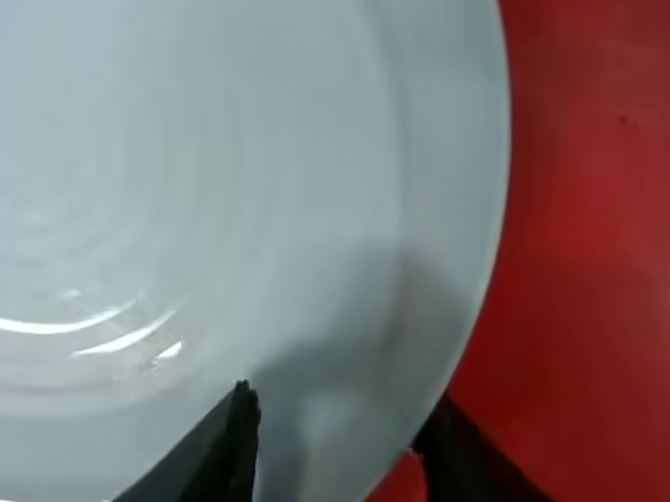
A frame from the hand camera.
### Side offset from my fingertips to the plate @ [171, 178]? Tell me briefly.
Relative to the jaws, the side-to-side position of the plate @ [171, 178] is 0.038 metres left.

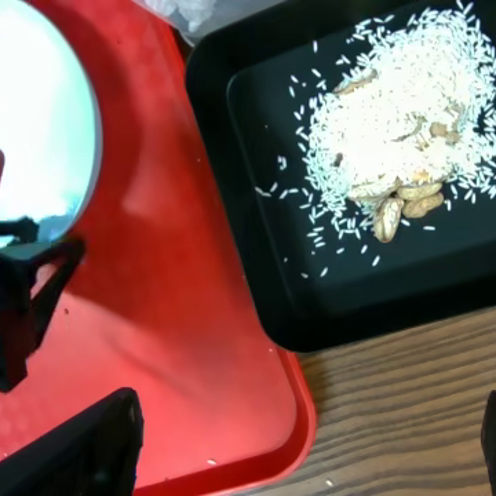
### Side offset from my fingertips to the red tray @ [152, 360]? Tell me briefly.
Relative to the jaws, the side-to-side position of the red tray @ [152, 360] is 0.113 metres left.

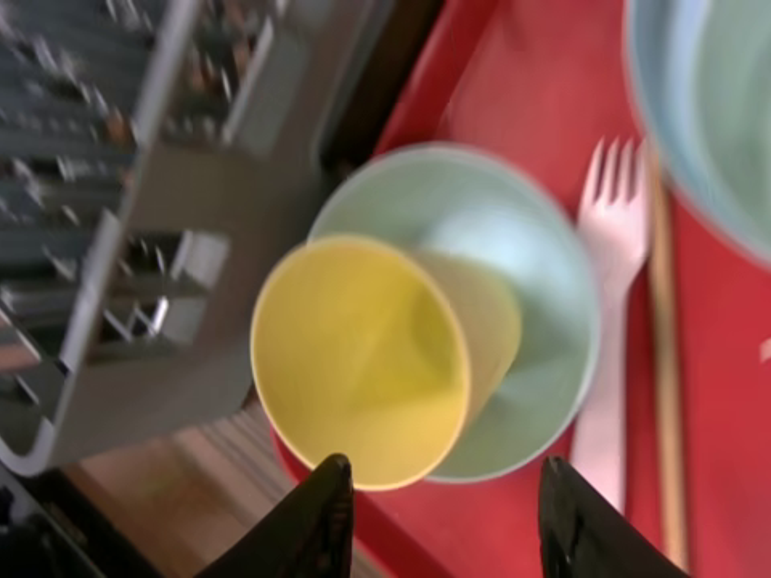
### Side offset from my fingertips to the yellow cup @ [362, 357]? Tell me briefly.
Relative to the jaws, the side-to-side position of the yellow cup @ [362, 357] is 0.032 metres left.

